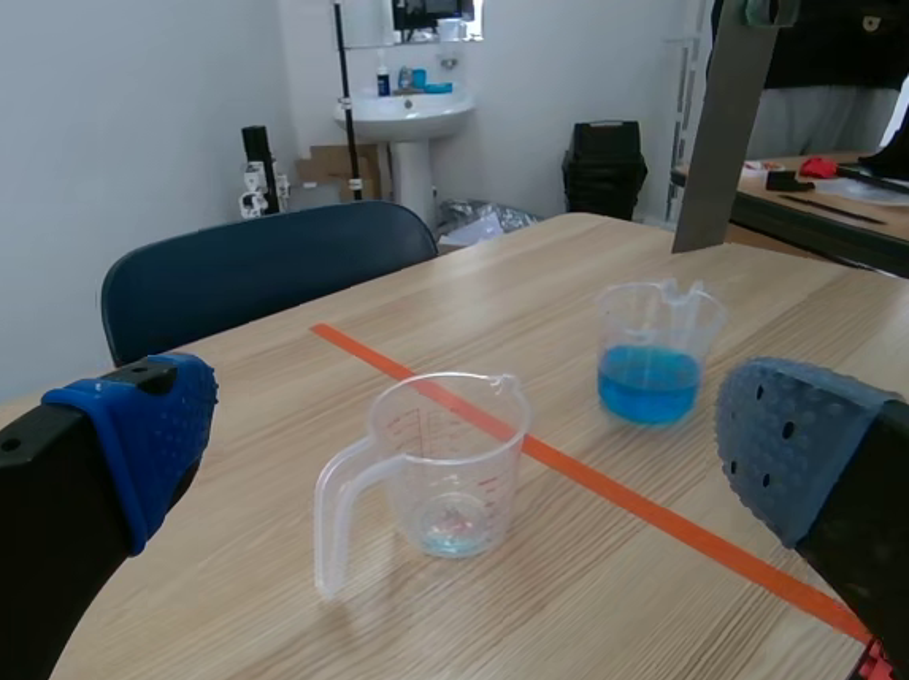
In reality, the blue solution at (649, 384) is 2.9 inches wide.
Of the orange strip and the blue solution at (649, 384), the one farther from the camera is the blue solution.
